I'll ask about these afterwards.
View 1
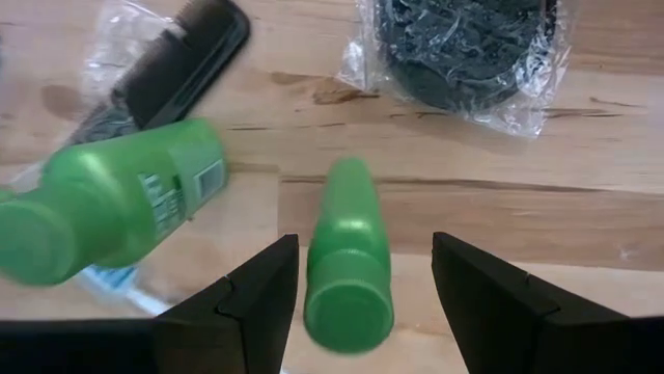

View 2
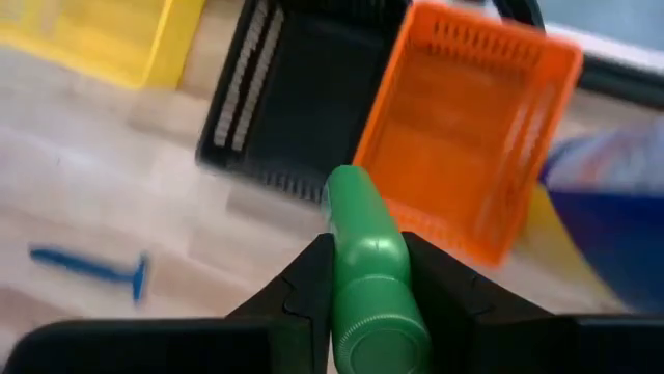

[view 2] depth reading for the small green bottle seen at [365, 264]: 8.3 cm
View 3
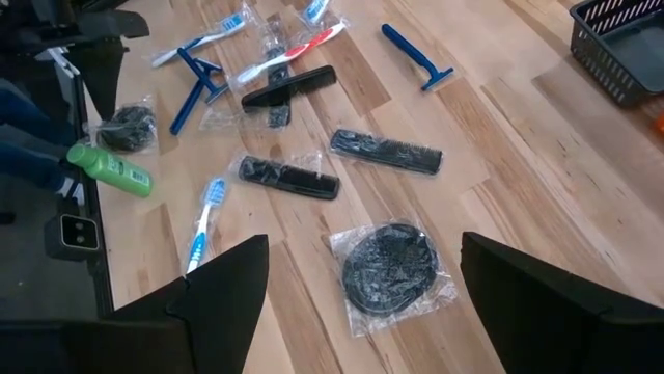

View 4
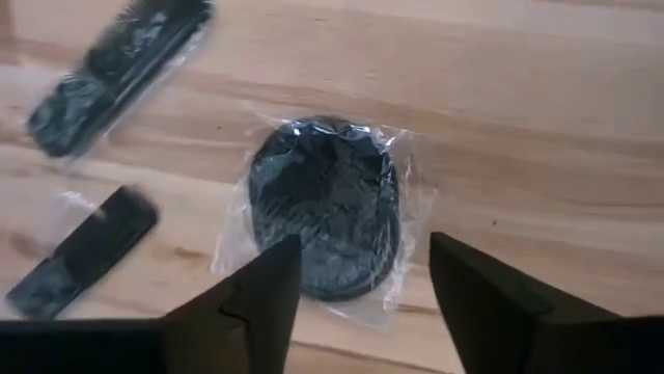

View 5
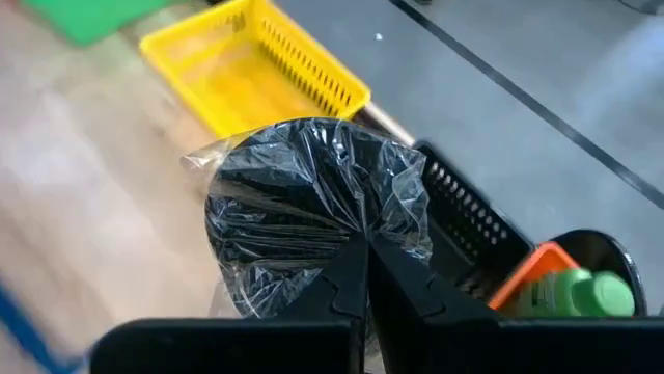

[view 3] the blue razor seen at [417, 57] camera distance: 39.4 cm
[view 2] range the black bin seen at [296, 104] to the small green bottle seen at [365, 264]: 22.0 cm
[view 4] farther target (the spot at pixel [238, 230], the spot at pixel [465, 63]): The spot at pixel [238, 230]
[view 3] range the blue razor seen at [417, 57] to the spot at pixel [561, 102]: 16.1 cm
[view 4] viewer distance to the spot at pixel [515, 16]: 13.8 cm
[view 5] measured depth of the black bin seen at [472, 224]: 25.6 cm
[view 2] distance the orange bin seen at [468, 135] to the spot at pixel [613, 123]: 11.0 cm
